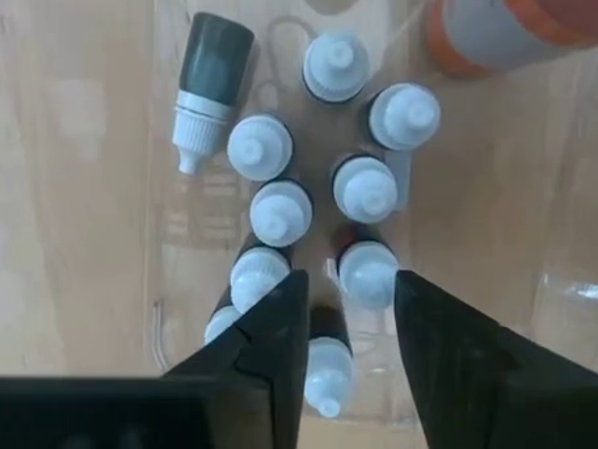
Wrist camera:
- What is the distance between the spot at pixel x=97, y=163 and the food coloring seen at x=367, y=191, measured point to point? Answer in cm.
- About 10.3 centimetres.
- From this vantage point, how far off is the food coloring seen at x=367, y=191? Answer in cm.
- About 12.0 centimetres.
- Judging from the image, how far is the spot at pixel x=539, y=240 from the spot at pixel x=436, y=125? Answer in cm.
- About 8.3 centimetres.
